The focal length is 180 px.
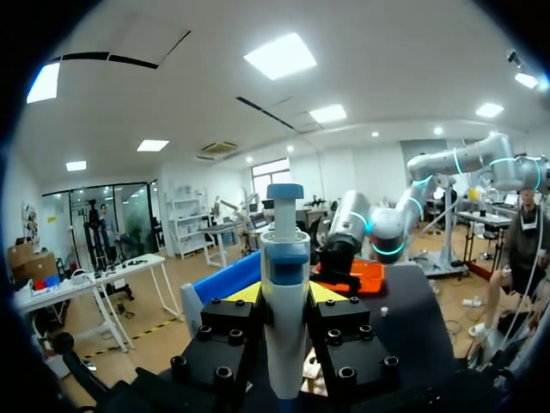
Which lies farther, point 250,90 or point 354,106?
point 354,106

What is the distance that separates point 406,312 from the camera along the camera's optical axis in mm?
435

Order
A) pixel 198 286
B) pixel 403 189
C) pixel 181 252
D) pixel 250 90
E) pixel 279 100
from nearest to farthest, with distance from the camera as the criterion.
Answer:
1. pixel 198 286
2. pixel 250 90
3. pixel 279 100
4. pixel 181 252
5. pixel 403 189

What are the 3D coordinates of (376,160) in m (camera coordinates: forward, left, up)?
(4.645, -2.671, 1.598)

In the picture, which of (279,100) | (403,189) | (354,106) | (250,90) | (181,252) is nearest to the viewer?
(250,90)

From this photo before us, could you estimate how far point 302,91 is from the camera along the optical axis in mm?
2157

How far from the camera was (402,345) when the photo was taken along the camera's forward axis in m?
0.31

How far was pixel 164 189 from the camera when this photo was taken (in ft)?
13.03

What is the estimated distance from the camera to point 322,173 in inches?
208.68

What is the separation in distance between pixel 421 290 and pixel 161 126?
3581 mm

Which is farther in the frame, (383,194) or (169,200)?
(383,194)

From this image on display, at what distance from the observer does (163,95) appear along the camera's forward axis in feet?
5.01

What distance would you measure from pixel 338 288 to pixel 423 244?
3284mm

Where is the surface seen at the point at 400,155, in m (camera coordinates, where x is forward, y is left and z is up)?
(4.324, -3.380, 1.755)

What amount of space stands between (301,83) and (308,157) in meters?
3.50

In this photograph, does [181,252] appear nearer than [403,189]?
Yes

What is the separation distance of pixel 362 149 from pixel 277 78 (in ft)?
12.52

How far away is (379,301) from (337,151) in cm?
516.6

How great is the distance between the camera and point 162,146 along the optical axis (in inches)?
117.80

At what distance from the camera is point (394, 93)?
2011 mm

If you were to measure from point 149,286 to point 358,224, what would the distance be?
335.8 centimetres

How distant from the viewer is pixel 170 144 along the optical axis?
10.047ft

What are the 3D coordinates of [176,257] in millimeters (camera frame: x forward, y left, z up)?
(4043, 2785, -1084)
